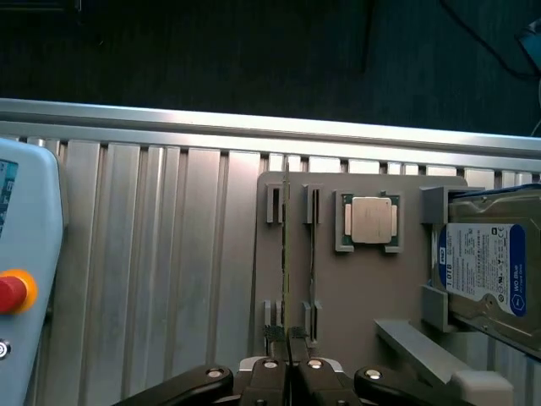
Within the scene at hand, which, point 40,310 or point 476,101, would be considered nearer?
point 40,310

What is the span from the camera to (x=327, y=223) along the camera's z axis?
318mm

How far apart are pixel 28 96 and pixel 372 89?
1.221m

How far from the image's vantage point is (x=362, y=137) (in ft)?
1.096

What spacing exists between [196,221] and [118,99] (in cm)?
103.1

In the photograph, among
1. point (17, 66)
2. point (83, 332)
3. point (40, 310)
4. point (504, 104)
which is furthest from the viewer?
point (504, 104)

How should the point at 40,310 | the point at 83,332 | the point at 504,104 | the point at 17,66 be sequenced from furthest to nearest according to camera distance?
the point at 504,104 → the point at 17,66 → the point at 83,332 → the point at 40,310

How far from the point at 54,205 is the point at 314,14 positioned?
1.227 metres

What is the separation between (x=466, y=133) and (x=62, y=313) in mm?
440

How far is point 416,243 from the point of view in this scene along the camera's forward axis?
322 mm

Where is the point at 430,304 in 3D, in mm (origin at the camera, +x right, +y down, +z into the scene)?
(147, 90, 302)

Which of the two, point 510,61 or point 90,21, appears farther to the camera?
point 510,61

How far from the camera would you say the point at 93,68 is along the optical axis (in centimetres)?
116.8

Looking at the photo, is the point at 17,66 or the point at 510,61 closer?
the point at 17,66

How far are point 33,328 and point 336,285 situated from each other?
268mm

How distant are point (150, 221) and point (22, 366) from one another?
16.0cm

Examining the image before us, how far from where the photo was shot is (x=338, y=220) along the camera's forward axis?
1.016 ft

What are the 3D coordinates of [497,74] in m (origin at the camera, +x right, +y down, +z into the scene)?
(0.867, -0.503, 1.253)

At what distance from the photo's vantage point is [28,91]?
1.148 meters

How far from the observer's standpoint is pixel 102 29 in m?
1.181

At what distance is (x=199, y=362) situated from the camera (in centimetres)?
31.9

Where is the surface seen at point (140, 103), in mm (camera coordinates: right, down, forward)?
(-454, -364, 1166)

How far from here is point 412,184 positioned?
1.070 feet
